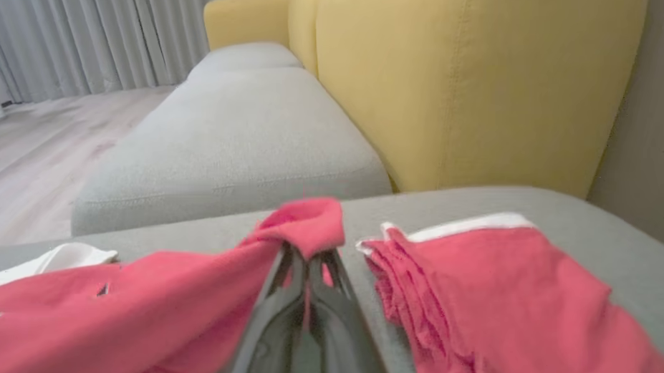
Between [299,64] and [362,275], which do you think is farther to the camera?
[299,64]

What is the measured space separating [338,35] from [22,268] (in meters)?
0.980

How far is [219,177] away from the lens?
574 millimetres

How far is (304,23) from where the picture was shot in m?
1.677

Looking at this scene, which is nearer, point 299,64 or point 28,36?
point 299,64

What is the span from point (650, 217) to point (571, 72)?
258 millimetres

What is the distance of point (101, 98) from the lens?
2983 mm

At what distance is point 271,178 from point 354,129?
252 millimetres

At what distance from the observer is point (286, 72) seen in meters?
1.297

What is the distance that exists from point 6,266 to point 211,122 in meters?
0.497

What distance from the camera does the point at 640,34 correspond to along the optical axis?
20.14 inches

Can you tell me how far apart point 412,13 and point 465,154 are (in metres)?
0.233

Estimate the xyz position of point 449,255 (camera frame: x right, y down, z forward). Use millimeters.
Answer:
(84, 50, 259)

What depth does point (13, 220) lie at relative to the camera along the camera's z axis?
1145 millimetres

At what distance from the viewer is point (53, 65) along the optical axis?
9.948ft

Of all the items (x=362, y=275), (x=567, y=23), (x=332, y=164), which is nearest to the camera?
(x=362, y=275)

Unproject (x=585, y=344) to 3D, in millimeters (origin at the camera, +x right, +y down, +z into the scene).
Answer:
(146, 91, 204)

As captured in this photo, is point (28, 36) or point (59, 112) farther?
point (28, 36)

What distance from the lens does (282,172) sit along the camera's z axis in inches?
23.05

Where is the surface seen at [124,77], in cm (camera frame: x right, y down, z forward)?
(-193.6, -102.2, 322.3)

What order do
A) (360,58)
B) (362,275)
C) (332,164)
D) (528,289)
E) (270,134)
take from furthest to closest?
1. (360,58)
2. (270,134)
3. (332,164)
4. (362,275)
5. (528,289)

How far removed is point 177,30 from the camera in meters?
3.176

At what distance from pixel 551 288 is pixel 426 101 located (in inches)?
14.55
